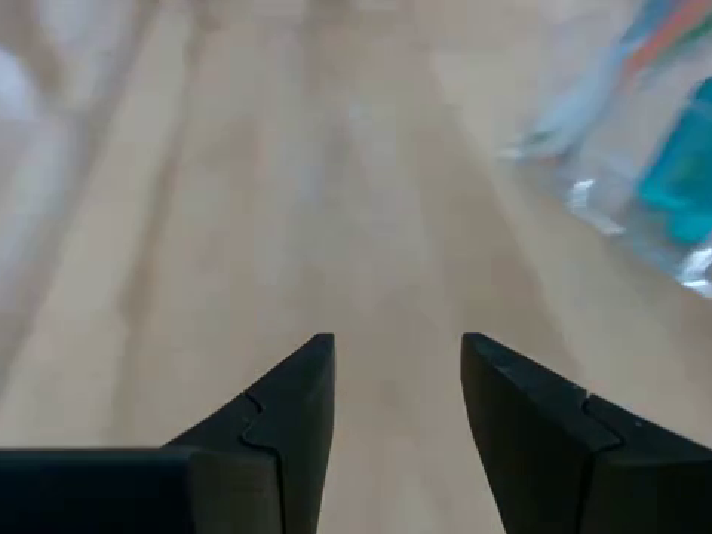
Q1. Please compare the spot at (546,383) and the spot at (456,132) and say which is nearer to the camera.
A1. the spot at (546,383)

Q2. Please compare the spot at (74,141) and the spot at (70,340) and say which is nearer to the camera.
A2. the spot at (70,340)

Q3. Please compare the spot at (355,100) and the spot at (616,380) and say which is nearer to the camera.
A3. the spot at (616,380)

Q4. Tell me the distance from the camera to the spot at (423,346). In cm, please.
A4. roughly 20.8 cm

